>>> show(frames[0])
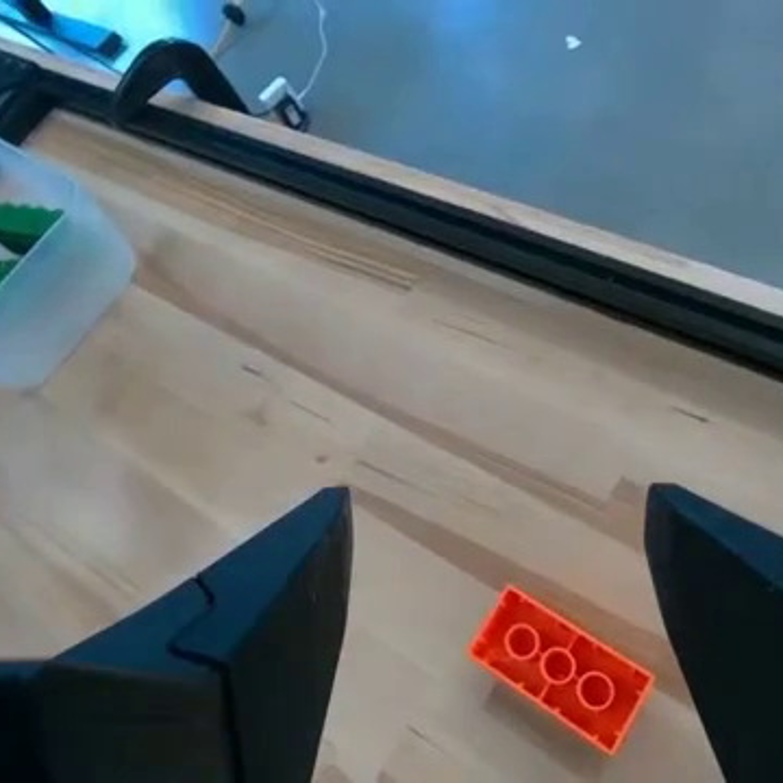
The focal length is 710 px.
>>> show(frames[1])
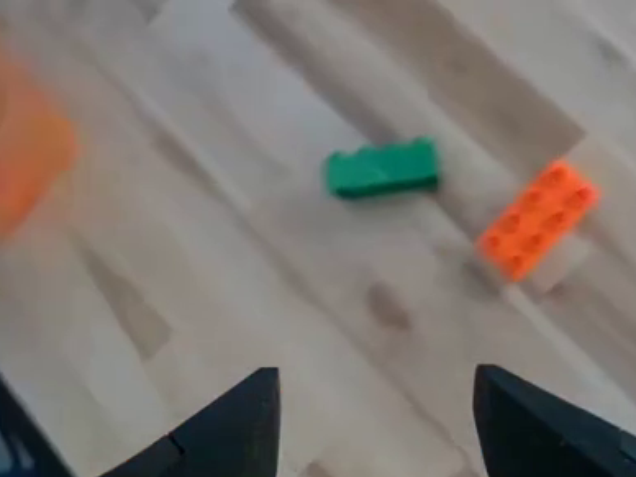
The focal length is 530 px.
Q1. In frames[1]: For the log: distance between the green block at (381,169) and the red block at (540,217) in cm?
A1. Estimated: 9.2 cm.

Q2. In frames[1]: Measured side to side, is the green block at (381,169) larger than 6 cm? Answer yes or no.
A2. No.

